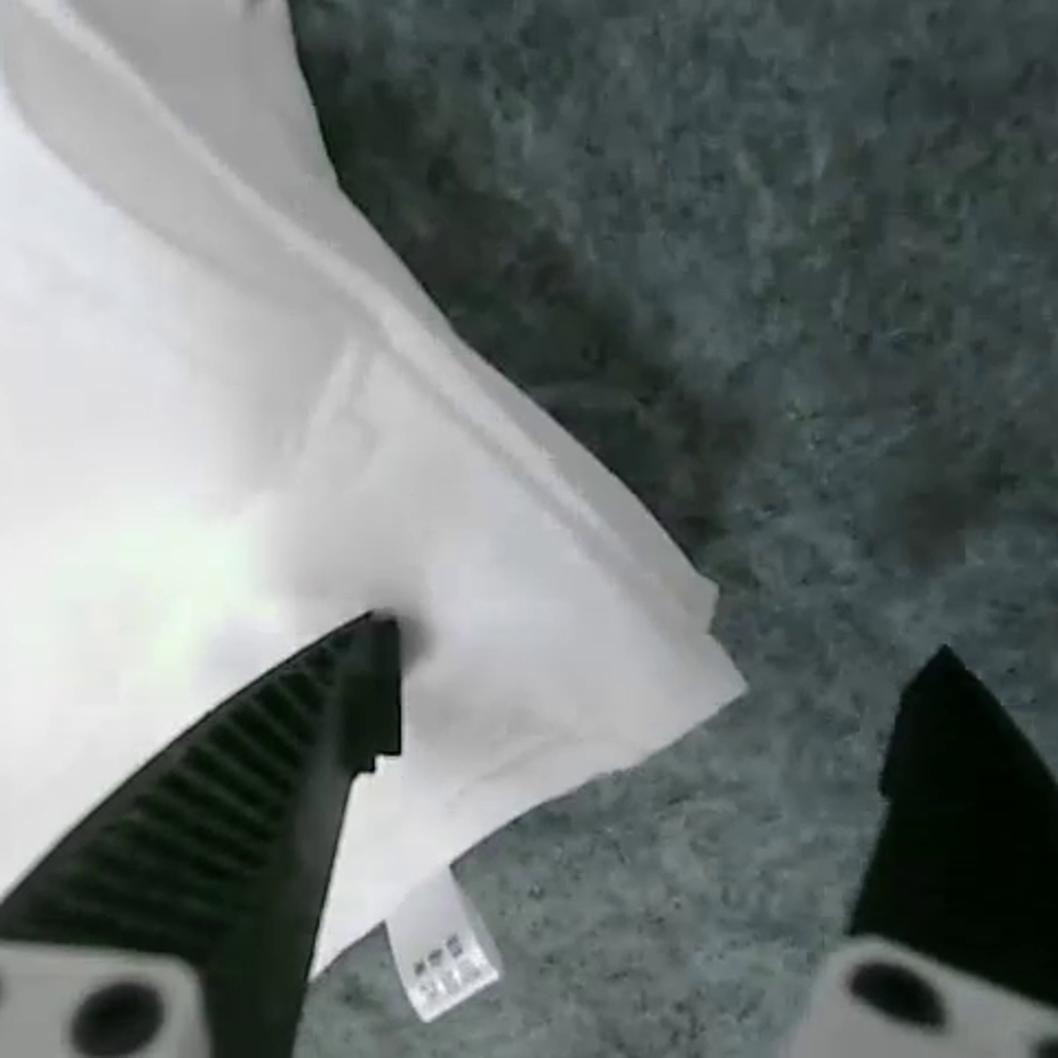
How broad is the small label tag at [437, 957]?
1.4 cm
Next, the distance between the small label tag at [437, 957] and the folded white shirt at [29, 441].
9.2 cm
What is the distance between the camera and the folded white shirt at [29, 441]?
12.9 cm
